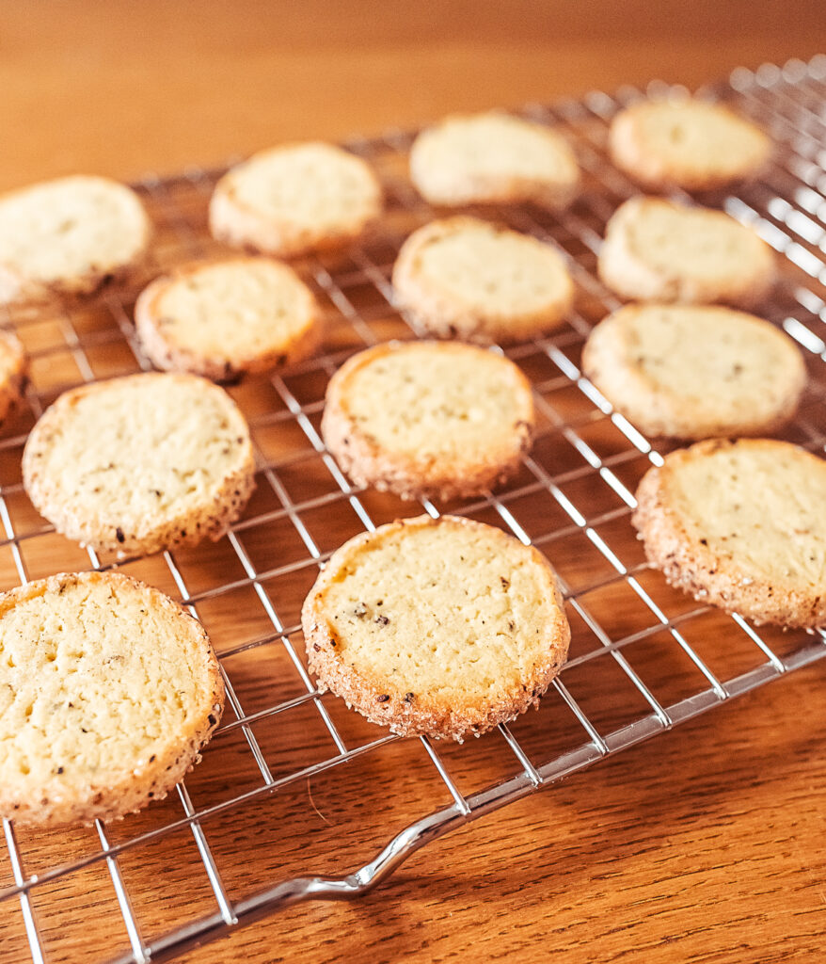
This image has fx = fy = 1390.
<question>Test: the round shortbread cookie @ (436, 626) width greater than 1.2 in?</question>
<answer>yep</answer>
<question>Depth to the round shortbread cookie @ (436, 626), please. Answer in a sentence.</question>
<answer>The round shortbread cookie @ (436, 626) is at a depth of 10.2 in.</answer>
